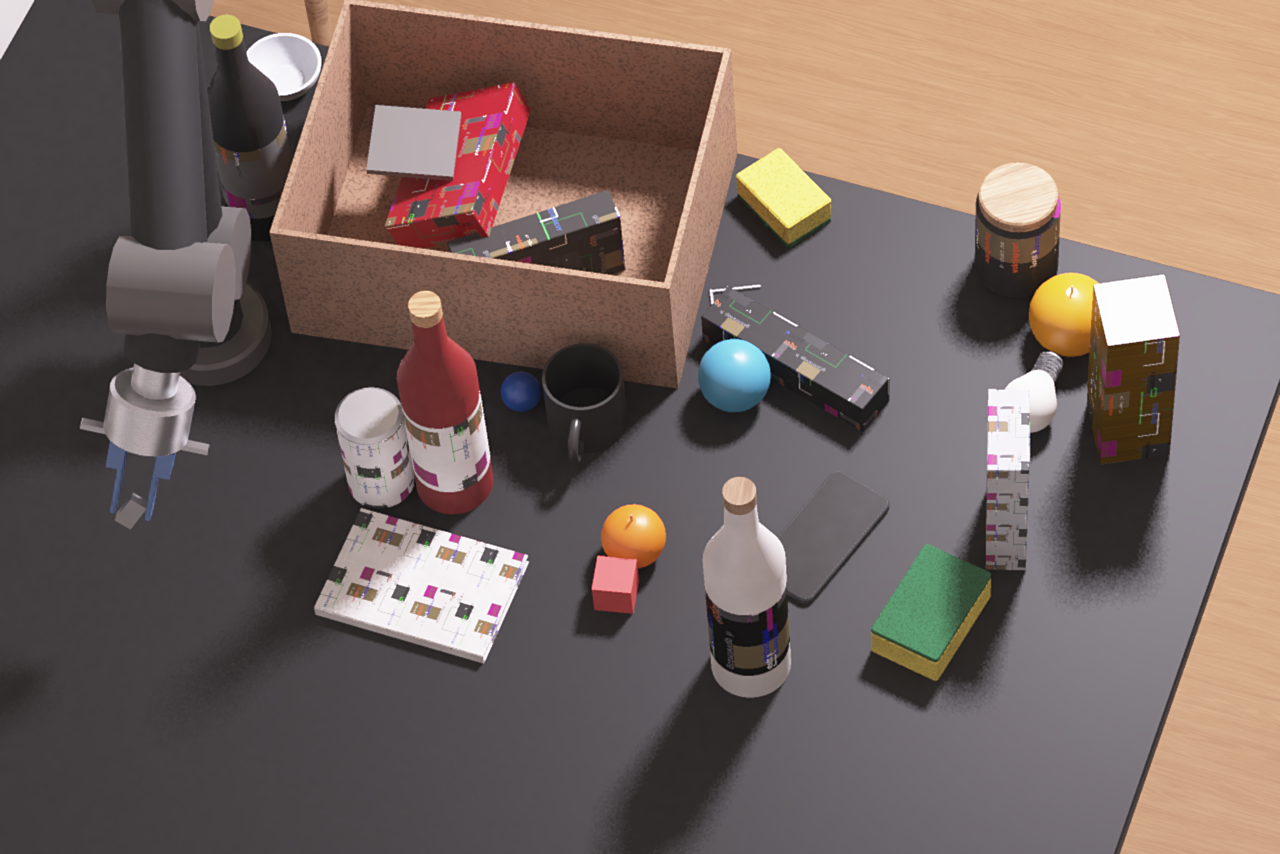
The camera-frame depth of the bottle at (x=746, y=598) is 3.86 metres.
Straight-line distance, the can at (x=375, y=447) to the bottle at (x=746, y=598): 0.43 metres.
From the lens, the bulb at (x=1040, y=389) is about 4.12 metres away.
